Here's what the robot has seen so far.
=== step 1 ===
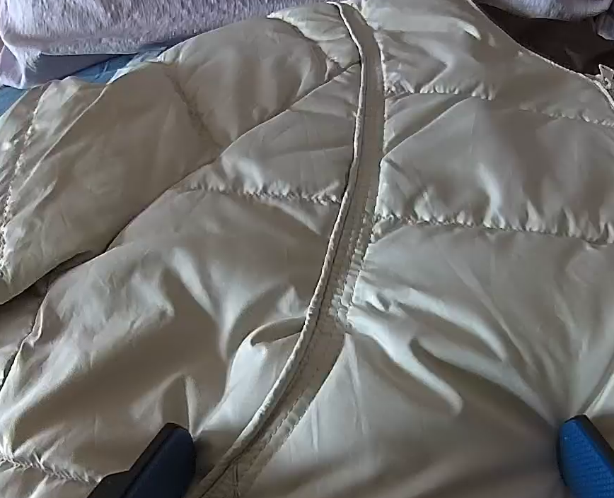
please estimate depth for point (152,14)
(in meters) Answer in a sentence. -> The depth of point (152,14) is 0.30 m.
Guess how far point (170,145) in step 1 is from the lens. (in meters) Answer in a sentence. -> Point (170,145) in step 1 sits 0.18 m from the camera.
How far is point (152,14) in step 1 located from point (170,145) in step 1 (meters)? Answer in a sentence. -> The actual distance between point (152,14) in step 1 and point (170,145) in step 1 is close to 0.21 m.
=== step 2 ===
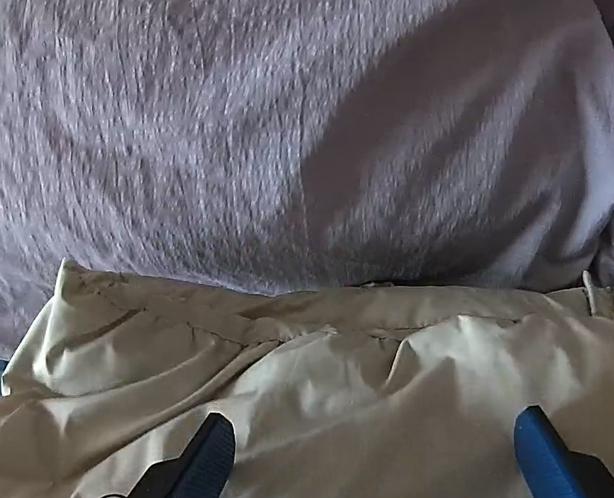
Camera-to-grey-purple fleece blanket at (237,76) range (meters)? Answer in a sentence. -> The camera's distance to the grey-purple fleece blanket at (237,76) comes out to 0.20 m.
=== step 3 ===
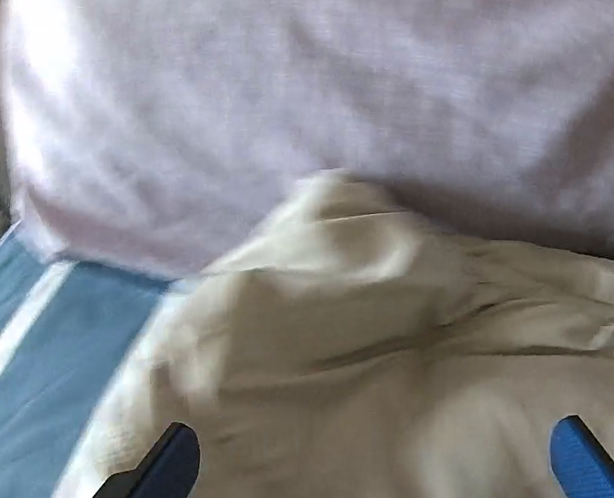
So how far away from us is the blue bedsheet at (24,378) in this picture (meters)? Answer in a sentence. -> From where the picture was taken, the blue bedsheet at (24,378) is about 0.25 m away.
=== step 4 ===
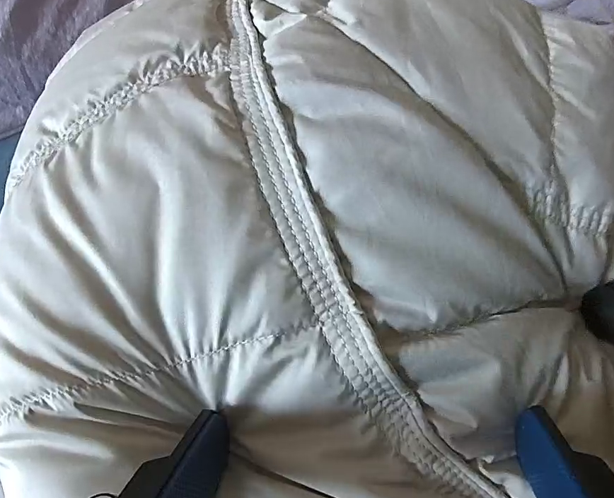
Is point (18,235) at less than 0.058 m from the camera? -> No
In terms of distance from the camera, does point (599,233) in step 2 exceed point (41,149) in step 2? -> Yes
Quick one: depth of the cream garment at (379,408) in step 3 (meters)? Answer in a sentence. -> In camera coordinates, the cream garment at (379,408) in step 3 has a depth of 0.18 m.
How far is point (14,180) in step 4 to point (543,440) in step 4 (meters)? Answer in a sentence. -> distance from point (14,180) in step 4 to point (543,440) in step 4 is roughly 0.18 m
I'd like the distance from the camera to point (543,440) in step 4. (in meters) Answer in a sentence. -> Point (543,440) in step 4 is at a depth of 0.08 m.
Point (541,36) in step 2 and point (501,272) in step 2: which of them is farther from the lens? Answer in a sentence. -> When point (541,36) in step 2 and point (501,272) in step 2 are compared by camera distance, the farther is point (501,272) in step 2.
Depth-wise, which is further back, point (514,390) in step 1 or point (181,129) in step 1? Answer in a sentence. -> Of point (514,390) in step 1 and point (181,129) in step 1, the one with the larger depth is point (181,129) in step 1.
